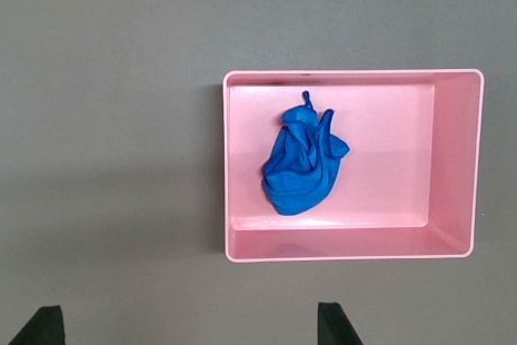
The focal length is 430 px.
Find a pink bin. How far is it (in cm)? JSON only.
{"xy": [400, 200], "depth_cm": 64.1}
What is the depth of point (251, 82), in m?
0.612
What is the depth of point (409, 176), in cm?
63.6
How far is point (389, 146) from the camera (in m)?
0.629
